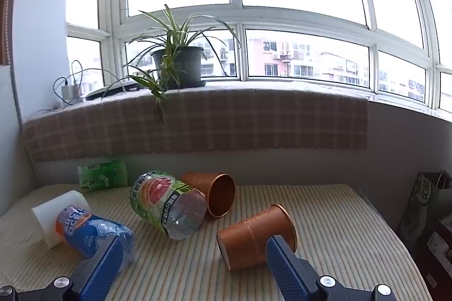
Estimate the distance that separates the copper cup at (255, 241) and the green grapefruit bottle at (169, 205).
11.6 cm.

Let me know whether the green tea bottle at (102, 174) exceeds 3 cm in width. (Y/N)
Y.

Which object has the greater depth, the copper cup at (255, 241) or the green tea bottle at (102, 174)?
The green tea bottle.

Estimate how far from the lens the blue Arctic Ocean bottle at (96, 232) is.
24.0 cm.

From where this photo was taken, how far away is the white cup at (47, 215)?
27.9 cm.

